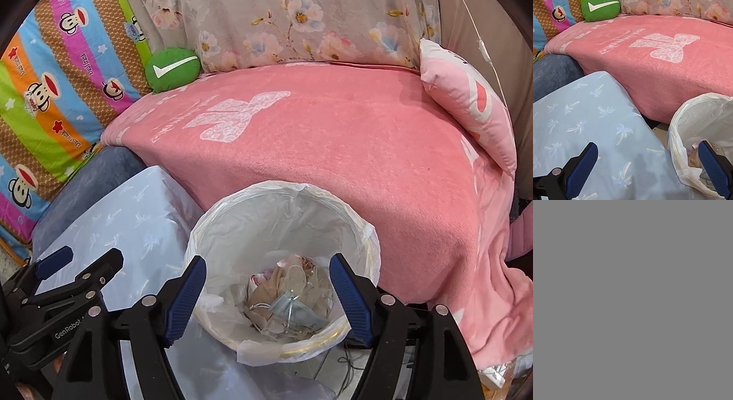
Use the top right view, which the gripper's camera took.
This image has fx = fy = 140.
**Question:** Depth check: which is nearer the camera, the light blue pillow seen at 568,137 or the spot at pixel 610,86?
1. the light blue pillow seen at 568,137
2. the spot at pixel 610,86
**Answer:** 1.

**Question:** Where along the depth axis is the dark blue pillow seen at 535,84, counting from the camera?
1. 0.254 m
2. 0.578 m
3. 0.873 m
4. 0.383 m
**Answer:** 2.

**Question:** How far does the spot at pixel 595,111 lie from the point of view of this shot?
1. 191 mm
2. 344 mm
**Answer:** 2.

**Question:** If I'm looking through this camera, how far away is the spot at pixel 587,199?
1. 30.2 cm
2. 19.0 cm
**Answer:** 2.

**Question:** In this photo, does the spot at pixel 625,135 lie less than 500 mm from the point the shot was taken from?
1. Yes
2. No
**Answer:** 1.

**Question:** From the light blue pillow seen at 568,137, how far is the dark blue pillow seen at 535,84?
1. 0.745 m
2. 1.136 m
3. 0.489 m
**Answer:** 3.

